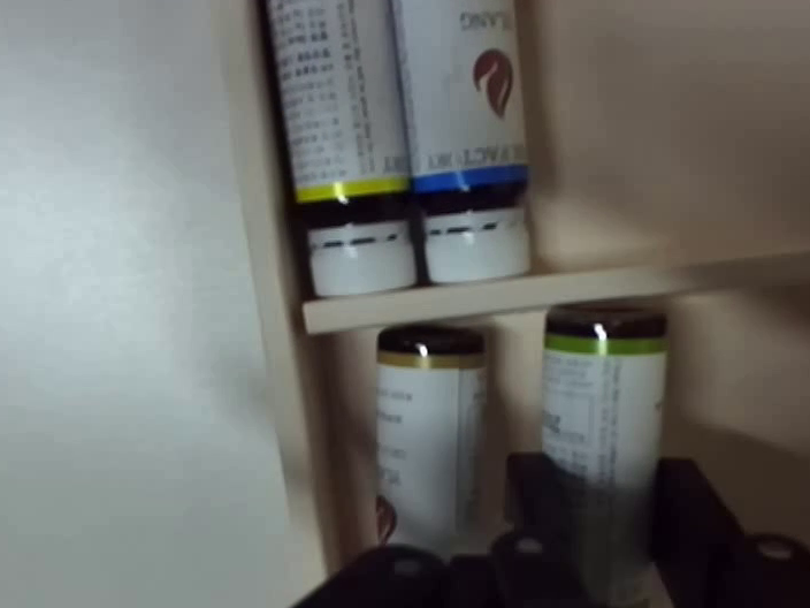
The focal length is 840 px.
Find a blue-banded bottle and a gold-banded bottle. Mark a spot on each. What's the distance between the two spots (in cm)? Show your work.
Blue-banded bottle: at (463, 99), depth: about 16.3 cm
Gold-banded bottle: at (427, 439), depth: about 18.0 cm
Gap in the image plane: about 6.7 cm
Depth gap = 18.0 - 16.3 = 1.7 cm
Distance = sqrt(gap in the image plane^2 + depth gap^2) = sqrt(6.7^2 + 1.7^2) = 6.9 cm
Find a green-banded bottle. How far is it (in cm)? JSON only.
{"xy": [601, 399], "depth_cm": 16.1}
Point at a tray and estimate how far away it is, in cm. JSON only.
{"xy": [805, 127], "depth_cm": 18.7}
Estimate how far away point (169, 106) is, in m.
0.183
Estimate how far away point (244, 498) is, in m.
0.204
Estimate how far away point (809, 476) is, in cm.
20.6
